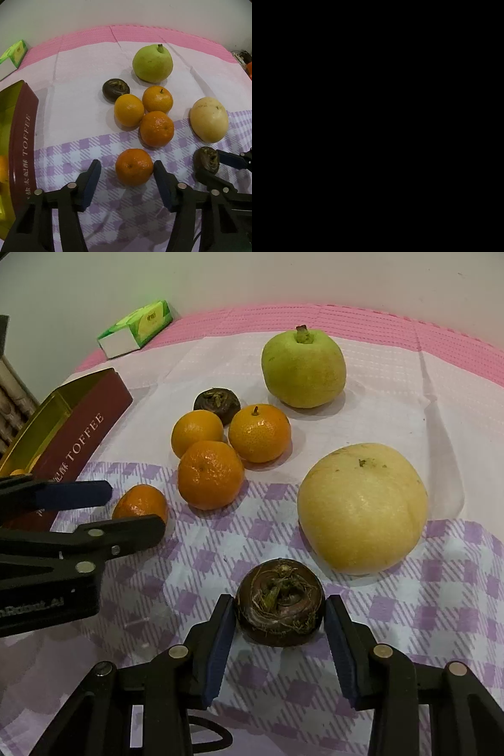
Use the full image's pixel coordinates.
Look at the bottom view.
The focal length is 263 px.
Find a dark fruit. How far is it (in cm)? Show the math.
Position in the image: (280, 602)
Edges: (277, 558), (284, 646)
Apparent size = √((284 − 277)² + (646 − 558)²) = 88 px
Actual size ≈ 4.0 cm
Depth = focal length × actual size ÷ apparent size = 263 × 4.0 ÷ 88 = 12.0 cm
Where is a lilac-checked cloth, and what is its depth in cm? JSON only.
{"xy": [472, 629], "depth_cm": 9.8}
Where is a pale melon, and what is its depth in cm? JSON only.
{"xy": [362, 508], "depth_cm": 10.1}
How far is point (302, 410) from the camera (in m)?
0.192
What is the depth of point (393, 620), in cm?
12.1
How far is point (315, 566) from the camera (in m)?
0.137
